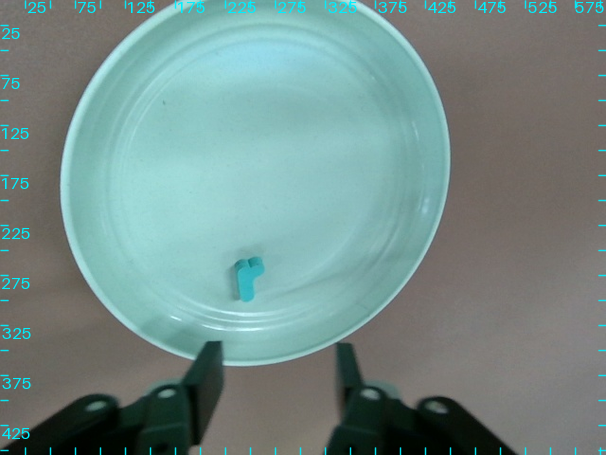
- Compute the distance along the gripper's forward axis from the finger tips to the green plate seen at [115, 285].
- 21 millimetres
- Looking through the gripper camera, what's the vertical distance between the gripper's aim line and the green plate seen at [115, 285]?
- up by 29 millimetres
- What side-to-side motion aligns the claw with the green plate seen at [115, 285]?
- left by 83 millimetres
